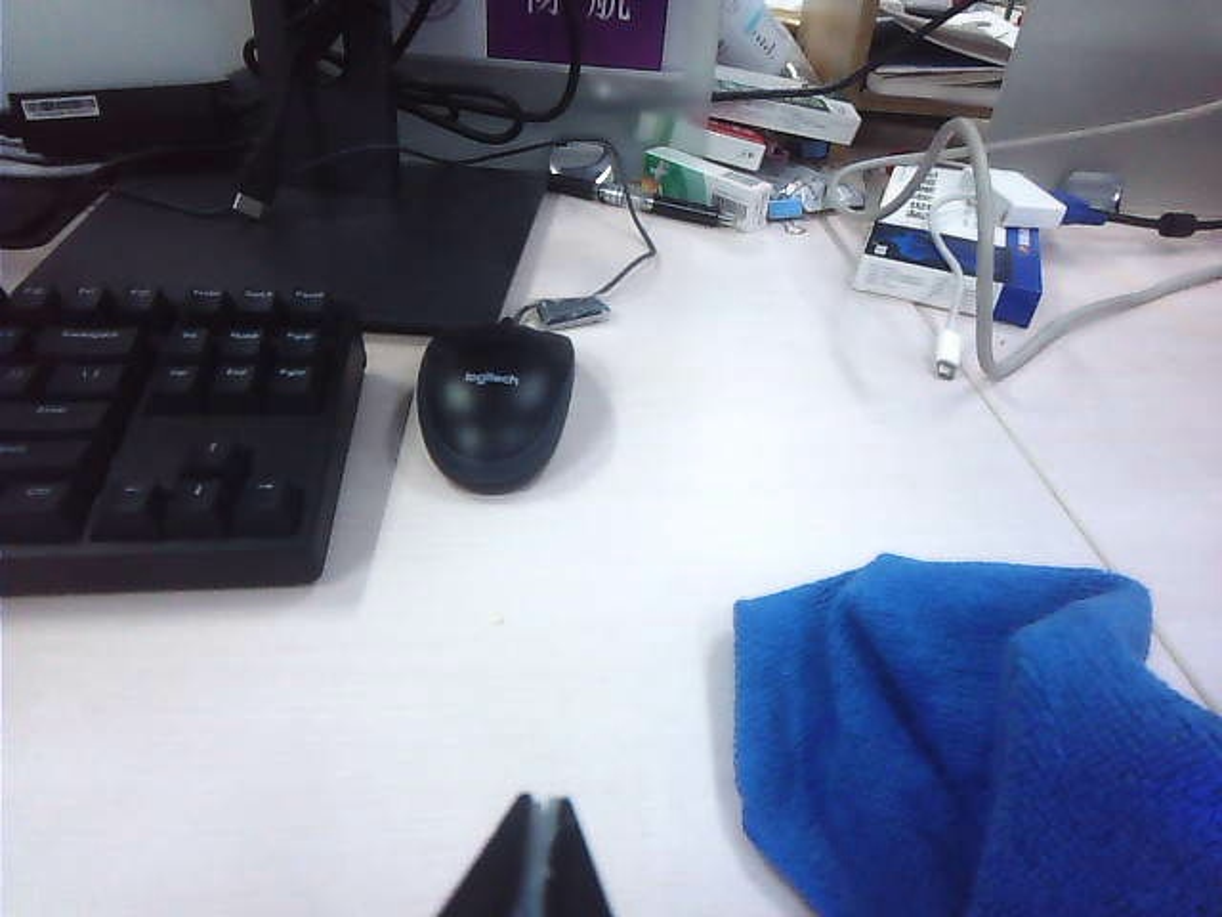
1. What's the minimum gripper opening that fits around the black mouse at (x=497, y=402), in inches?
Roughly 2.3 in
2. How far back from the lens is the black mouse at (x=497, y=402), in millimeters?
Roughly 322 mm
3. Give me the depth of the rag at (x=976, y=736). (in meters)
Roughly 0.222 m
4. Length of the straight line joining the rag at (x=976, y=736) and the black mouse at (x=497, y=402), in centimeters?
Roughly 19.3 cm
